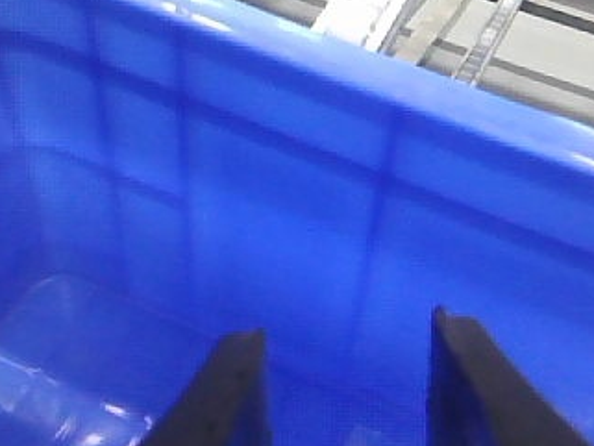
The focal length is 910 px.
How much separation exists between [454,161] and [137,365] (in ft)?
0.55

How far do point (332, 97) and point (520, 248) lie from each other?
6.7 centimetres

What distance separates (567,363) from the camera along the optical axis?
0.28m

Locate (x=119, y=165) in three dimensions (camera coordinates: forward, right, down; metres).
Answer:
(0.300, -0.058, -0.019)

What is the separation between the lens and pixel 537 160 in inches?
8.78

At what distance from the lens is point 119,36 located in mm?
255

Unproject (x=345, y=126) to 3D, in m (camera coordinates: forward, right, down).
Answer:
(0.242, 0.013, -0.026)

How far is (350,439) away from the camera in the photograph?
1.118 ft

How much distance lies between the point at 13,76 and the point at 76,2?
0.05 m

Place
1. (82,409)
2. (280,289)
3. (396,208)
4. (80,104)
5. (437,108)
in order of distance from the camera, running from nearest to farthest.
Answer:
(437,108) < (396,208) < (80,104) < (280,289) < (82,409)

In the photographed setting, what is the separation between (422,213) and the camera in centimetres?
25.5

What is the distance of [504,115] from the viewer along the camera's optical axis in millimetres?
226

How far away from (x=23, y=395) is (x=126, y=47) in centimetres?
14.9

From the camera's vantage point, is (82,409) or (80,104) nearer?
(80,104)

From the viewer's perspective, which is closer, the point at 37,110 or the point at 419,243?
the point at 419,243

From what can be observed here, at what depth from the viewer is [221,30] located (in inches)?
9.39

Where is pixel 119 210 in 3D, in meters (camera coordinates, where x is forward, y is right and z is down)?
(0.320, -0.062, -0.005)

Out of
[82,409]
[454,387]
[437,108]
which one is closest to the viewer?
[454,387]

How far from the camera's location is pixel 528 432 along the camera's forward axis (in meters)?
0.09

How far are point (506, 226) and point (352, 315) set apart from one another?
0.08 metres

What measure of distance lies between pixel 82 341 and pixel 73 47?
13.2 centimetres

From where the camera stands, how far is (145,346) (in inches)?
14.03

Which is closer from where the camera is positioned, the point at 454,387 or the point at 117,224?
the point at 454,387
